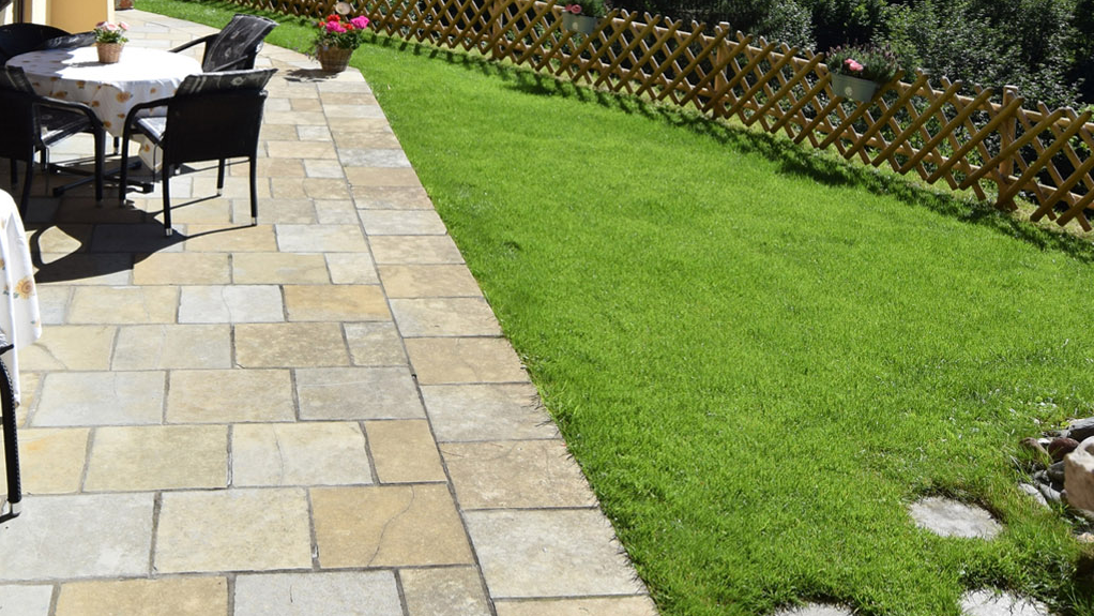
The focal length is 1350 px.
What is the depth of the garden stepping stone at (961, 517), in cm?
460.5
